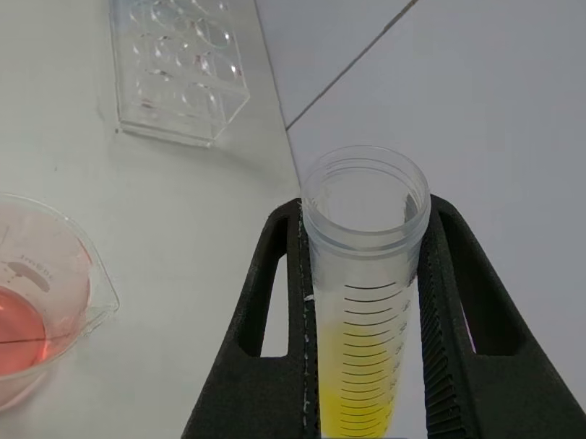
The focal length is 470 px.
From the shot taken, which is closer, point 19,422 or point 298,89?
point 19,422

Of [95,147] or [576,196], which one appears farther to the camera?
[95,147]

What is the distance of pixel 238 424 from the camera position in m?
0.072

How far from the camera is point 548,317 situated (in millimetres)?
275

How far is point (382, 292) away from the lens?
116 millimetres

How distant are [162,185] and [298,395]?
0.336 metres

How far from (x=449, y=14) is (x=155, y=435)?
360 millimetres

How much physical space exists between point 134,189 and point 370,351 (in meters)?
0.287

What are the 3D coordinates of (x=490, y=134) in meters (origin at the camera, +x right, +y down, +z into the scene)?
(0.136, -0.058, 0.317)

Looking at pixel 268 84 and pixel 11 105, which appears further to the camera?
pixel 268 84

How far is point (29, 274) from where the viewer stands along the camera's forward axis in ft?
0.864

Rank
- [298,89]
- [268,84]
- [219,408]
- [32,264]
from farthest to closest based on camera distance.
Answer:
[268,84] → [298,89] → [32,264] → [219,408]

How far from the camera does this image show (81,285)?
23.8cm

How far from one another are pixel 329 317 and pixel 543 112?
0.241 meters

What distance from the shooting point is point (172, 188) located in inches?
15.49

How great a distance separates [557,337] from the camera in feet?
0.885

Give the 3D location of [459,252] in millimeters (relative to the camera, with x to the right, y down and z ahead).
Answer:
(39, 8, 108)

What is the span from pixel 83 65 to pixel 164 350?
0.241 metres

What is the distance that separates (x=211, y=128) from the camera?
442 millimetres

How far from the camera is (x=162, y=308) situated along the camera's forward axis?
340 mm

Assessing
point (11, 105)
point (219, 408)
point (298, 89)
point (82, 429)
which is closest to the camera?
point (219, 408)

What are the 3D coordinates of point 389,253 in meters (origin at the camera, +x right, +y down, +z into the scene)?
(0.023, 0.008, 0.108)

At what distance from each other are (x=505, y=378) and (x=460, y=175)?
0.281 meters
